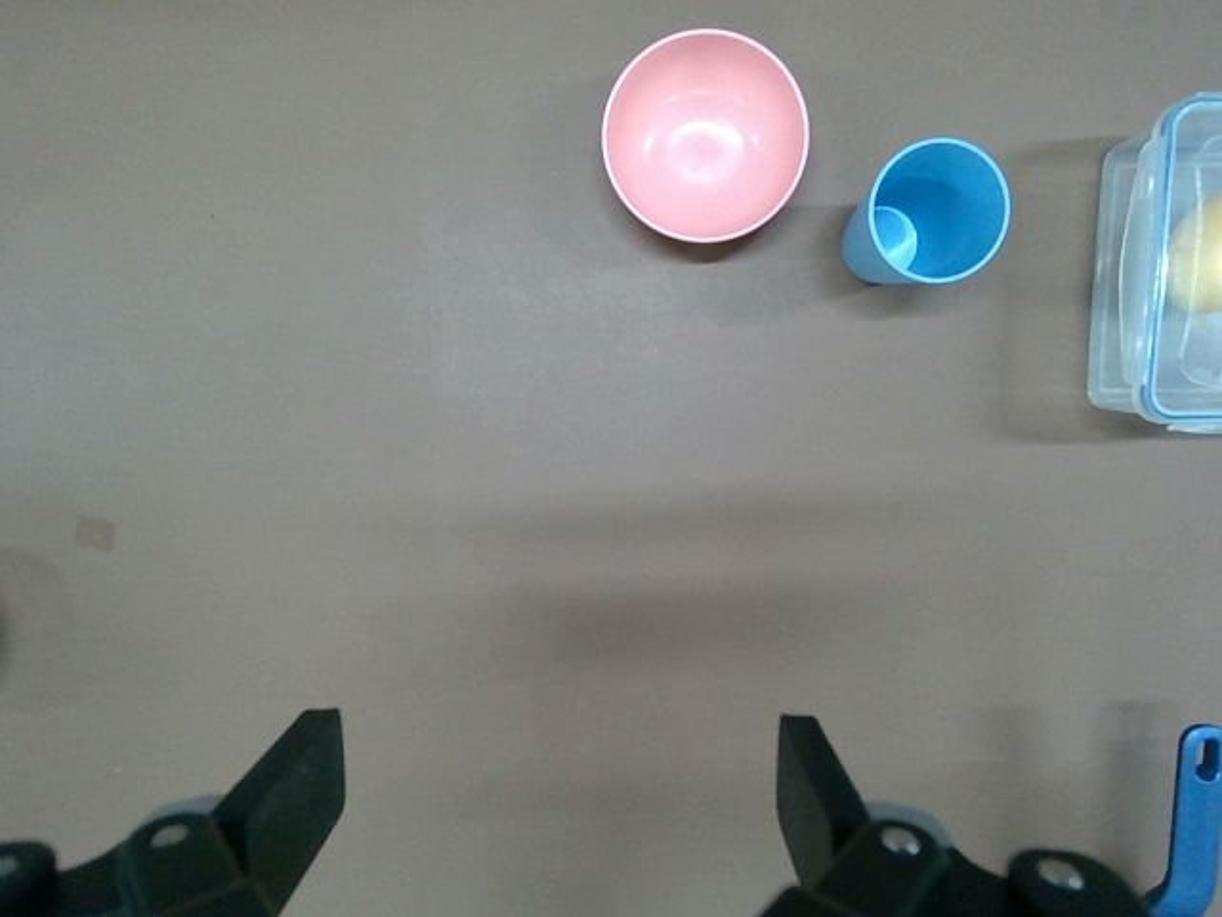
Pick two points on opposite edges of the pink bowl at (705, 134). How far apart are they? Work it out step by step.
Real span ~ 13.8 cm
Opposite edges: (602, 136), (810, 136)
Apparent span = 810 - 602 = 208 px
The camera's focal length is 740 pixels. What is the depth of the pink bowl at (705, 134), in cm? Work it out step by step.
Distance = focal length * real span / apparent span = 740 * 13.8 / 208 = 49.1 cm
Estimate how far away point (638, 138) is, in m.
0.51
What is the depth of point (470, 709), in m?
0.58
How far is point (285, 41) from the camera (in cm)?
53.2
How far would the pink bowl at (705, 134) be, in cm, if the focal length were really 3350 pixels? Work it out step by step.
Distance = focal length * real span / apparent span = 3350 * 13.8 / 208 = 222.3 cm
